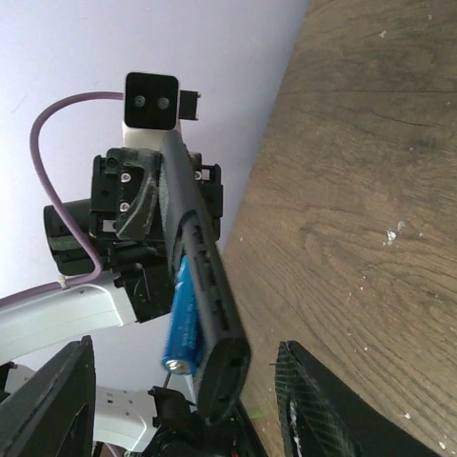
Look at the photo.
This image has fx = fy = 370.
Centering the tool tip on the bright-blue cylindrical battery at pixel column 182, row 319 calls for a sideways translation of 0.2 inches to the left.
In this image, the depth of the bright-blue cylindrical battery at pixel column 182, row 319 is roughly 3.7 inches.
